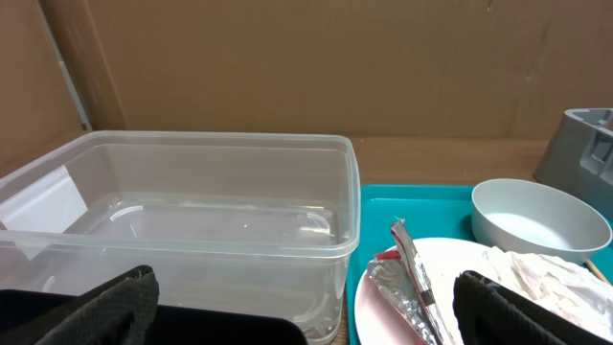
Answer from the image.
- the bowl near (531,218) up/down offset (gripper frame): 13.1 centimetres down
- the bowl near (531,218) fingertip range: 36.6 centimetres
